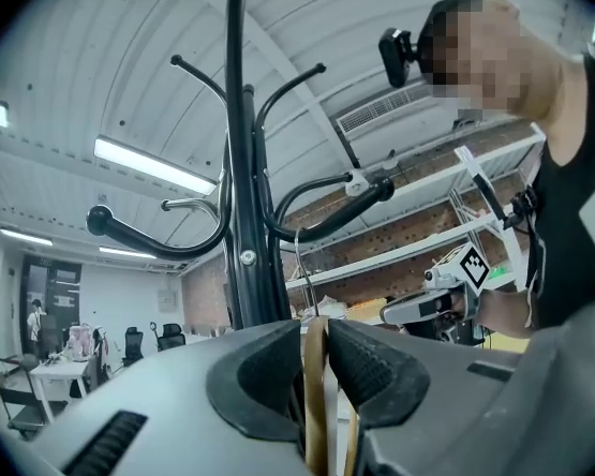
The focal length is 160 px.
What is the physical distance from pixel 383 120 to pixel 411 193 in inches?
31.96

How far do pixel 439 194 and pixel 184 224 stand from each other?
3828 millimetres

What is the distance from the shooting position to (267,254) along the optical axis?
0.145 m

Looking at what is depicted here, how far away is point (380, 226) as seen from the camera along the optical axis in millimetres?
1702

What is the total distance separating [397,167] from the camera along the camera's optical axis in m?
1.699

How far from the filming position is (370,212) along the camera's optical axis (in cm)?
137.6

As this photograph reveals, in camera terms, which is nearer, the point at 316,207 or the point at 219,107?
the point at 219,107

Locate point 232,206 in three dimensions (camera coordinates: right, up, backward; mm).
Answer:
(-64, 31, -153)

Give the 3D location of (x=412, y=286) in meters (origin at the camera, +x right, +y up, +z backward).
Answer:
(1.177, -0.501, -1.399)

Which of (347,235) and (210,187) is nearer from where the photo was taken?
(210,187)

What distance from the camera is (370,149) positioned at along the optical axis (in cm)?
154.8

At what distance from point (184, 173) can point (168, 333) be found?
2298 millimetres

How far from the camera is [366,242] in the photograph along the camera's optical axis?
5.773 ft

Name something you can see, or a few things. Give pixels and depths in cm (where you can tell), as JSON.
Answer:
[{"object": "rack", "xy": [242, 196], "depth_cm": 15.1}, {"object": "wooden bar", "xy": [316, 396]}]

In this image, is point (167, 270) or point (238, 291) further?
point (167, 270)

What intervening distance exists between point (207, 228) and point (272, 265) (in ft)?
11.497

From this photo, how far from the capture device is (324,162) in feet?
6.770

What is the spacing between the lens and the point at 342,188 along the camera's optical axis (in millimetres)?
2116
